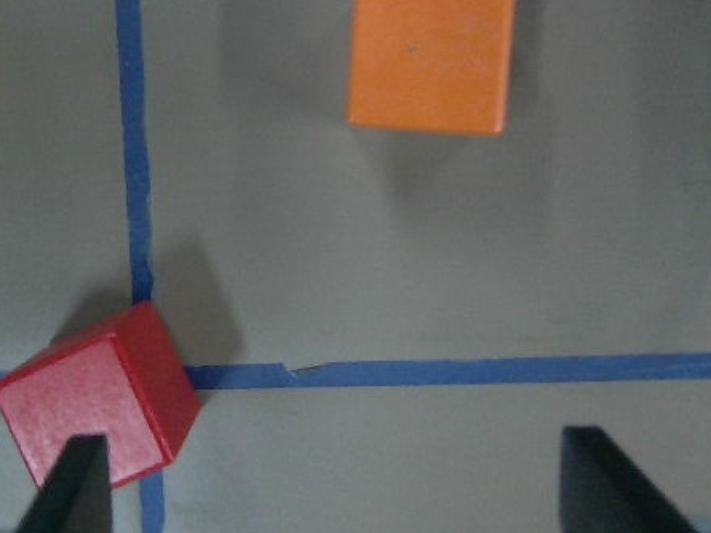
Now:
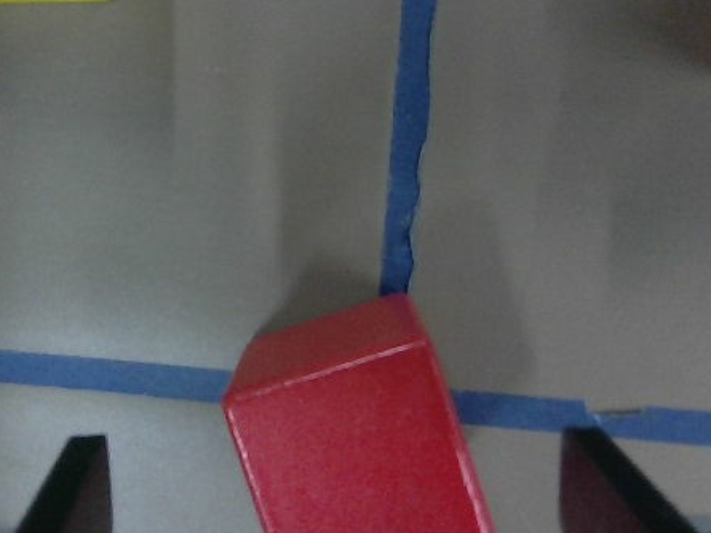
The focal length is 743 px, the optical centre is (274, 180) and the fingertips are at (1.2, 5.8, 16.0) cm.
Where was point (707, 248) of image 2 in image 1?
[349, 246]
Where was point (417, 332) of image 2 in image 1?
[132, 325]
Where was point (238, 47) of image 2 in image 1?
[13, 139]
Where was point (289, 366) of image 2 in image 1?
[41, 358]
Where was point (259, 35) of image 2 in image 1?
[26, 129]
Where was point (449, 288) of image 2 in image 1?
[180, 293]
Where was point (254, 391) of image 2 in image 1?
[15, 379]
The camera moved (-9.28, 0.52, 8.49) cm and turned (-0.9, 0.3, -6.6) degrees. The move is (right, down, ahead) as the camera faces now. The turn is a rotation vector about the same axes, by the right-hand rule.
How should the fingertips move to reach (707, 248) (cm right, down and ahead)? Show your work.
Same point in image 1: (349, 246)
Lens distortion: small
Without the rotation = (349, 246) rotated by (0.9, -0.3, 6.6) degrees = (338, 242)
Disparity in x = 338 - 707 = -369 px
Pixels from centre = 338 - 274 = 64 px
Depth = (focal length · move right - pixels from centre · move ahead) / disparity = (743 · (-9.28) - 64 · 8.49) / (-369) = (-6895.04 - 543.36) / (-369) = -7438.4 / (-369) = 20.2 cm
Right of the camera = (x - centre x) · depth / focal length = (707 - 274) · 20.2 / 743 = 11.8 cm
Down from the camera = (y - centre y) · depth / focal length = (248 - 180) · 20.2 / 743 = 1.8 cm
Offset = (right, down, depth) - fingertips = (11.8, 1.8, 20.2) - (1.2, 5.8, 16.0) = (10.6, -4.0, 4.2) cm
Would the fingertips close on that exact spot? no
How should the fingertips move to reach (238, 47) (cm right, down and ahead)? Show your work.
Same point in image 1: (13, 139)
Lens distortion: small
Without the rotation = (13, 139) rotated by (0.9, -0.3, 6.6) degrees = (15, 97)
Disparity in x = 15 - 238 = -223 px
Pixels from centre = 15 - 274 = -259 px
Depth = (focal length · move right - pixels from centre · move ahead) / disparity = (743 · (-9.28) - (-259) · 8.49) / (-223) = (-6895.04 - (-2198.91)) / (-223) = -4696.13 / (-223) = 21.1 cm
Right of the camera = (x - centre x) · depth / focal length = (238 - 274) · 21.1 / 743 = -1.0 cm
Down from the camera = (y - centre y) · depth / focal length = (47 - 180) · 21.1 / 743 = -3.8 cm
Offset = (right, down, depth) - fingertips = (-1.0, -3.8, 21.1) - (1.2, 5.8, 16.0) = (-2.2, -9.6, 5.1) cm
Would the fingertips close on that exact spot? no
